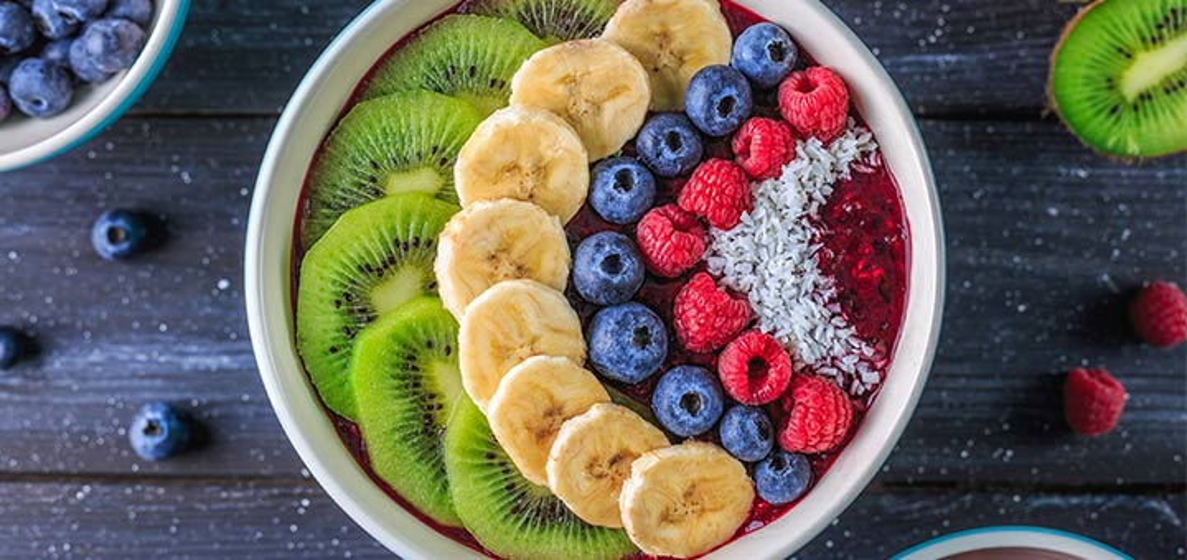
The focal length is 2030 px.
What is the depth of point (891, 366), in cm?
49.2
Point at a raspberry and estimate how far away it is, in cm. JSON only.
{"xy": [815, 415], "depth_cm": 47.4}
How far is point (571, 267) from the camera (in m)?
0.482
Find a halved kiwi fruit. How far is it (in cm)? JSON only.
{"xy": [363, 284], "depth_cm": 49.6}
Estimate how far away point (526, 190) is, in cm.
48.1
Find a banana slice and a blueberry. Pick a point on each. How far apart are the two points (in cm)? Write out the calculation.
Banana slice: at (587, 91), depth ≈ 47.9 cm
Blueberry: at (627, 343), depth ≈ 47.0 cm
Gap across the image ≈ 6.0 cm
Depth gap = 47.9 - 47.0 = 0.9 cm
Straight-line distance = √(gap across the image² + depth gap²) = √(6.0² + 0.9²) = 6.1 cm
